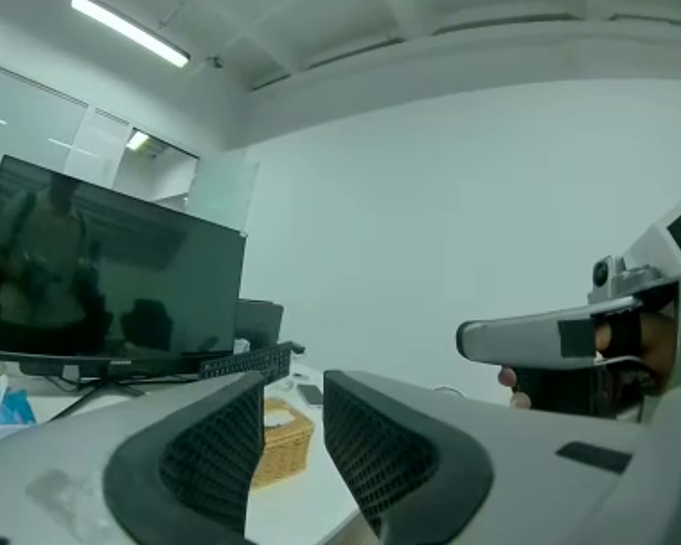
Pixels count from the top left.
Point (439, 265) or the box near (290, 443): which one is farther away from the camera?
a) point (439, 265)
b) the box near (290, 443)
a

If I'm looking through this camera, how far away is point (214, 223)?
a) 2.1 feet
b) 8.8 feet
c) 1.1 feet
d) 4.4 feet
a

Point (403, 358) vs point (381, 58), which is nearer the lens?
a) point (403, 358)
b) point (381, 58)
a

